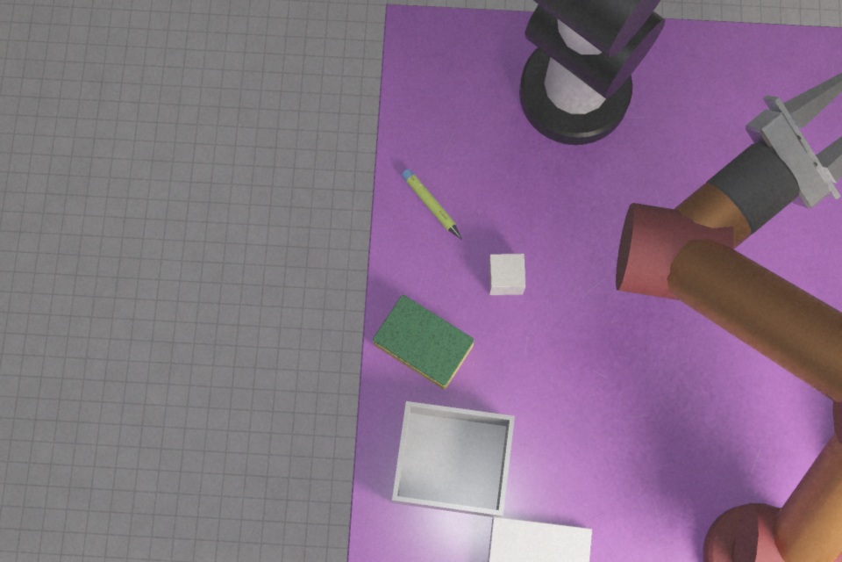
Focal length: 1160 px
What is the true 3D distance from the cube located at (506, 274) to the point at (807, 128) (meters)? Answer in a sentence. The cube located at (506, 274) and the point at (807, 128) are 0.44 meters apart.
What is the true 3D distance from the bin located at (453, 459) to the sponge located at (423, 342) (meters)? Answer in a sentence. The bin located at (453, 459) and the sponge located at (423, 342) are 0.14 meters apart.
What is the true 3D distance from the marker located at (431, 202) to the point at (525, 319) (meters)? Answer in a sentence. The marker located at (431, 202) and the point at (525, 319) are 0.18 meters apart.
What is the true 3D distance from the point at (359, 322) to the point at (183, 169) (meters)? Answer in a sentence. The point at (359, 322) and the point at (183, 169) are 0.48 meters apart.
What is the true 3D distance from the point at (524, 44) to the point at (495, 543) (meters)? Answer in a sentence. The point at (524, 44) and the point at (495, 543) are 0.63 meters apart.
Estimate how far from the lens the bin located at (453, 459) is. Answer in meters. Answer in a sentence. By my estimate, the bin located at (453, 459) is 1.36 meters from the camera.
